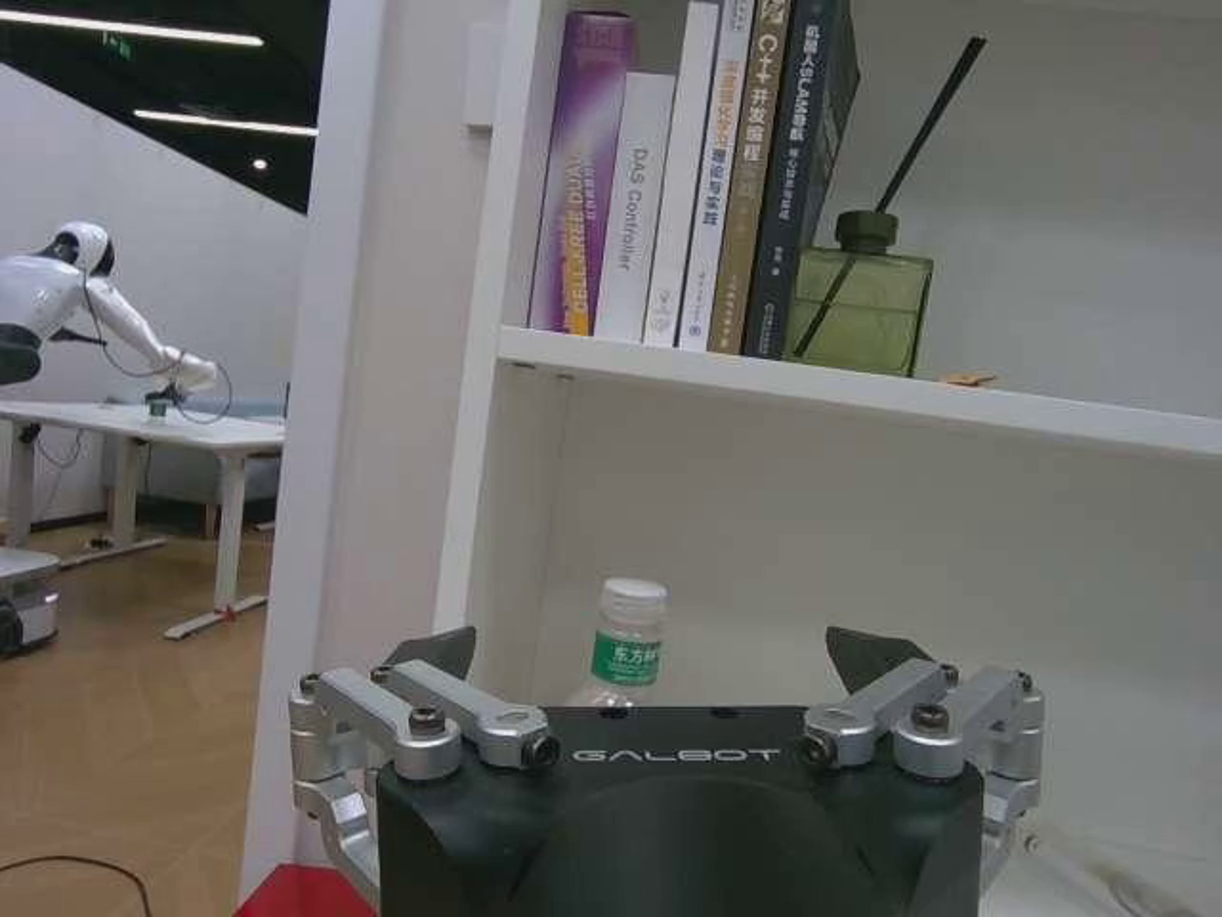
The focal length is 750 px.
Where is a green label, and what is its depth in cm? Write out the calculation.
Position in the image: (621, 660)
Edges: (594, 656), (658, 667)
Size in the image = sqrt((658 - 594)**2 + (667 - 656)**2) = 65 px
Real size ~ 3.9 cm
Distance = focal length * real size / size in the image = 750 * 3.9 / 65 = 45.0 cm
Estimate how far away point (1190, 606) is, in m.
0.608
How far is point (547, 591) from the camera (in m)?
0.669
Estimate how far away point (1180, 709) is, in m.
0.615
